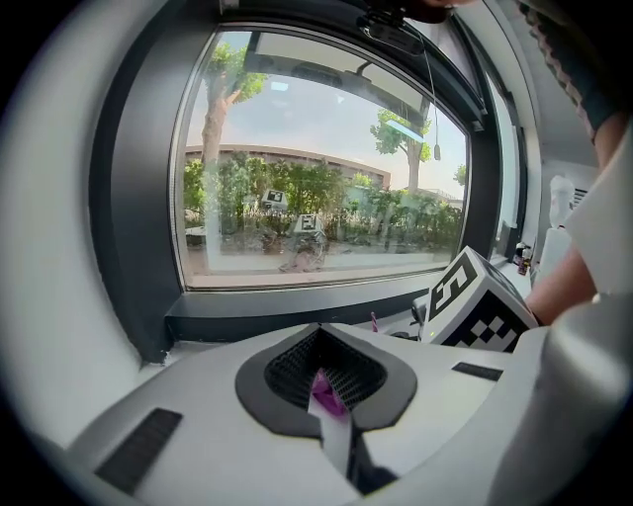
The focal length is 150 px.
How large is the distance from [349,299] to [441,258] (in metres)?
0.467

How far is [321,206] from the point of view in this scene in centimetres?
28.6

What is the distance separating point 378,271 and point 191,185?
452 mm

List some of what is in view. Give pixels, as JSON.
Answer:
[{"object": "small purple fleck", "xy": [325, 388]}]

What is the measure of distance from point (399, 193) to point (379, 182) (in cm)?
6.9

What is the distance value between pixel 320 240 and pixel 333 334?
232mm

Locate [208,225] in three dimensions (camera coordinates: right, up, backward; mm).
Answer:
(-196, 47, -229)

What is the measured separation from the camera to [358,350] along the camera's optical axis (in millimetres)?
66

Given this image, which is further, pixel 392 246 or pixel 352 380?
pixel 392 246

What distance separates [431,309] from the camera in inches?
4.16

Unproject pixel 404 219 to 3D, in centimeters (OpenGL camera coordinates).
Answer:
(22.8, 8.6, -36.4)

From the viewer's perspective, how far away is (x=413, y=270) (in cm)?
42.8

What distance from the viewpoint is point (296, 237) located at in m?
0.289

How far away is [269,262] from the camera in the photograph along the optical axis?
0.284 m

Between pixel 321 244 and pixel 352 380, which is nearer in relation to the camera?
pixel 352 380

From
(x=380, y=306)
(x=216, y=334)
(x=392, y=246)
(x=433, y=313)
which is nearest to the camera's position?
(x=433, y=313)

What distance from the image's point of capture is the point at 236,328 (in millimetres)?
198

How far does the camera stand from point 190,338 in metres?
0.174
